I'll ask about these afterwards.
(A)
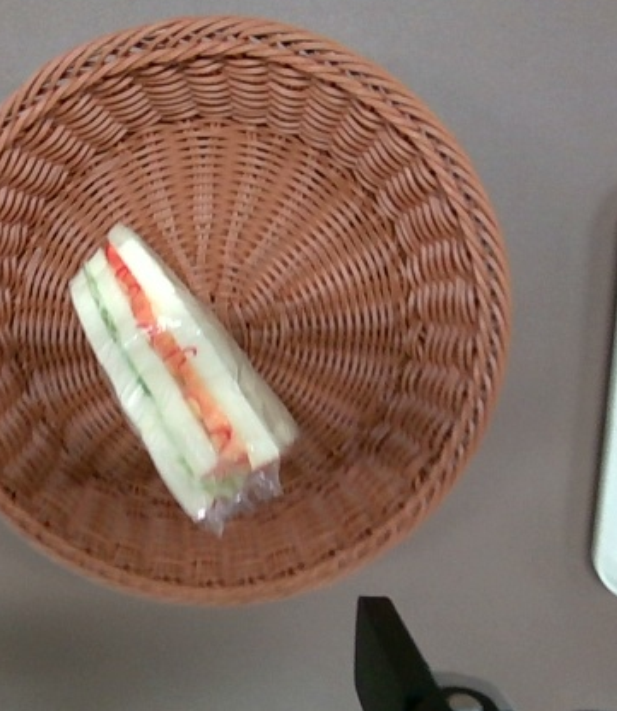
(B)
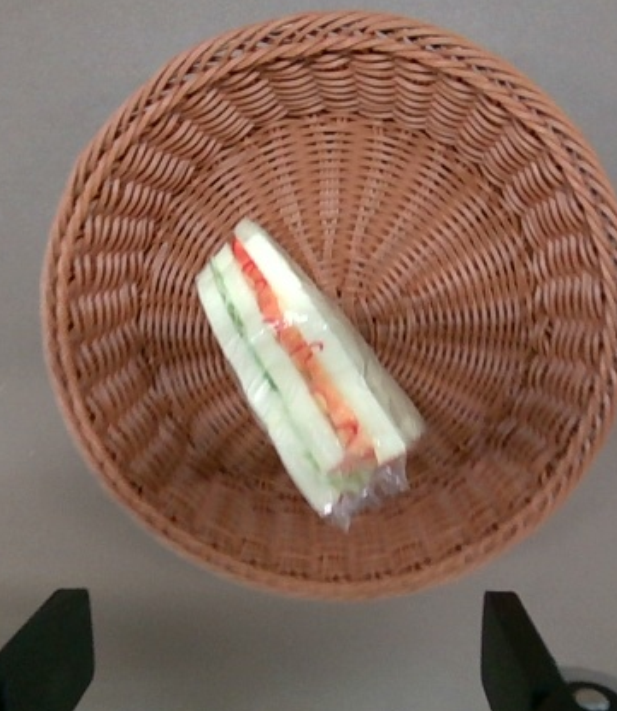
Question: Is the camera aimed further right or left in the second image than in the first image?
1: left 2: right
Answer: 1

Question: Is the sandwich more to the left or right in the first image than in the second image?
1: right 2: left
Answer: 2

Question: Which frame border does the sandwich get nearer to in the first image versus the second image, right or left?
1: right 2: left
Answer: 2

